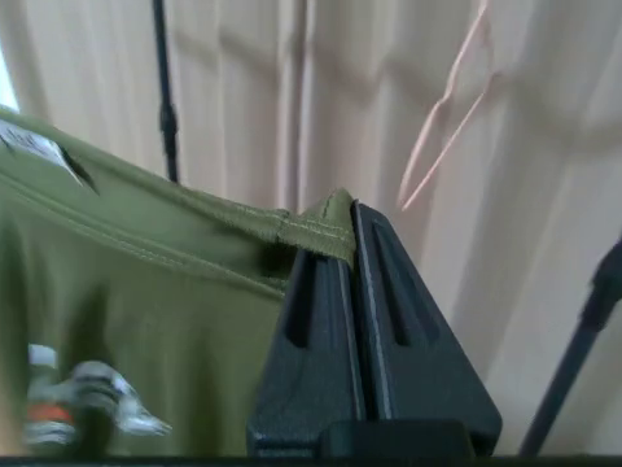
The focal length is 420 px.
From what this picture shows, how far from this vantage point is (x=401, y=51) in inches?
26.10

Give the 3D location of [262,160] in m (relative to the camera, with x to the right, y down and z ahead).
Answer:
(-0.103, -0.155, 0.901)

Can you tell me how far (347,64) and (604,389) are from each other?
0.684 m

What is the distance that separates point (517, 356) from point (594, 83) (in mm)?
508

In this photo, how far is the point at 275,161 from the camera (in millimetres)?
895

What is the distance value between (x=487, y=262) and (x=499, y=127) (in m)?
0.243

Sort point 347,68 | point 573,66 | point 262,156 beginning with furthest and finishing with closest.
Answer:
point 262,156 → point 347,68 → point 573,66

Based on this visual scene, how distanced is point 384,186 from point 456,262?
0.648 feet

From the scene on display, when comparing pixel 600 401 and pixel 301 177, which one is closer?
pixel 600 401

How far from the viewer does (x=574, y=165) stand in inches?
24.25

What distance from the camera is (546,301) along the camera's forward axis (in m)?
0.731

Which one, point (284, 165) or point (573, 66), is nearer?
point (573, 66)

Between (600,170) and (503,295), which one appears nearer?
(600,170)

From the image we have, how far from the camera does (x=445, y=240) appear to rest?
2.558 feet

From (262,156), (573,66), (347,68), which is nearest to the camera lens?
(573,66)

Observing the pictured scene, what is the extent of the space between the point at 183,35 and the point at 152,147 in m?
0.306

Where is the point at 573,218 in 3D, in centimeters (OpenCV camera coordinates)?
(40.9, -2.3, 64.9)

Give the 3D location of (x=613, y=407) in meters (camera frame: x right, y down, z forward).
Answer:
(0.490, 0.282, 0.670)

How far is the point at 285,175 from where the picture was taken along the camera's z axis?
0.892 metres

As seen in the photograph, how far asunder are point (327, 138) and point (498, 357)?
0.551 m

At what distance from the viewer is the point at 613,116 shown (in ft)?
1.857

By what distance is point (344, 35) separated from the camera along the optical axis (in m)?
0.695

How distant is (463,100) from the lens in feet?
2.137
